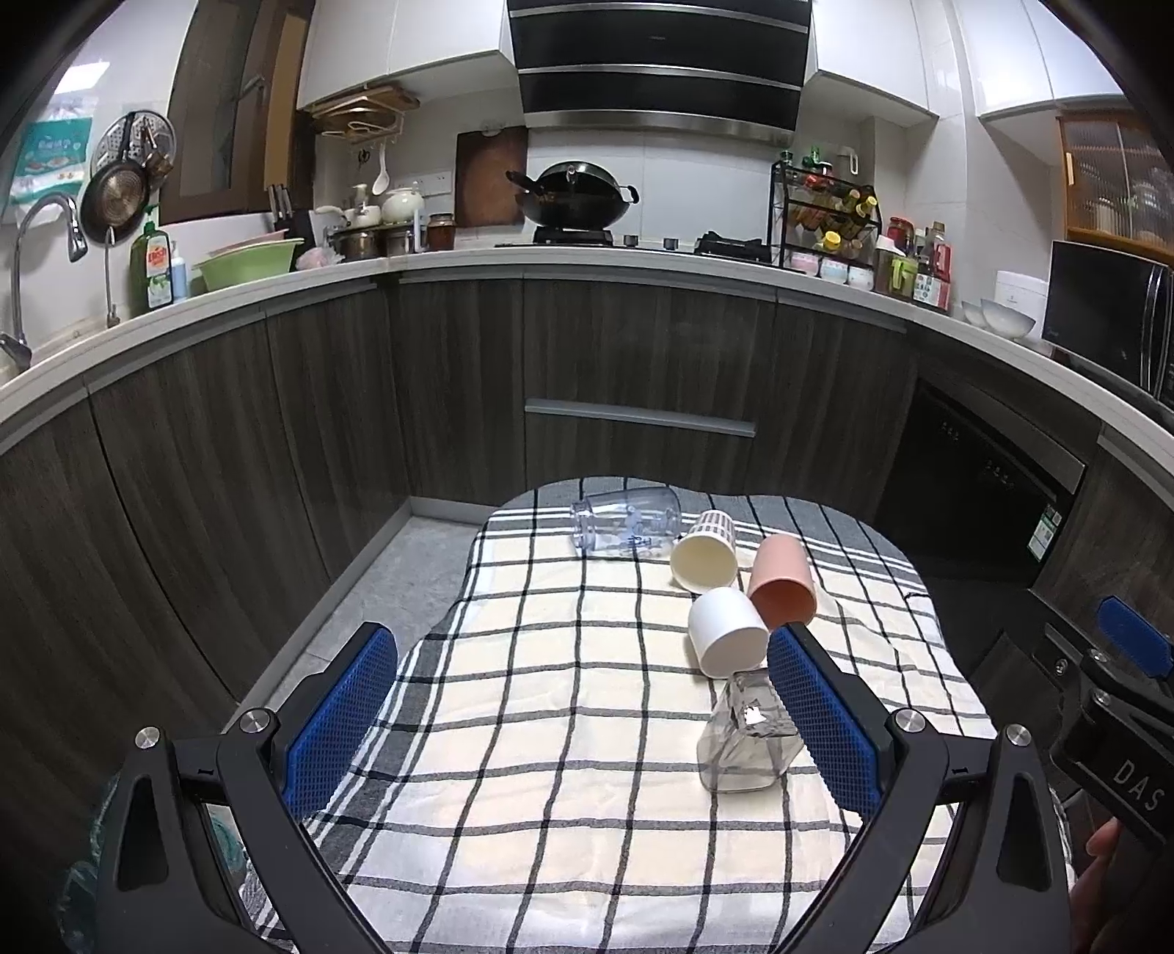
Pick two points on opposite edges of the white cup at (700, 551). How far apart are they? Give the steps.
True span ≈ 7.0 cm
Edges: (670, 554), (735, 549)
Apparent span = √((735 − 670)² + (554 − 549)²) = 65 px
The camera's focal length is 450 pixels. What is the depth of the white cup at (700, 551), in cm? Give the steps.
Distance = focal length × true span ÷ apparent span = 450 × 7.0 ÷ 65 = 48.5 cm
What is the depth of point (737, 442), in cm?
110.8
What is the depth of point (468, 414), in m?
1.203
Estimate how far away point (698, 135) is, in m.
1.128
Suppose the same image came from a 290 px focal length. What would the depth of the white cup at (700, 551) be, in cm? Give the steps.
Distance = focal length × true span ÷ apparent span = 290 × 7.0 ÷ 65 = 31.2 cm
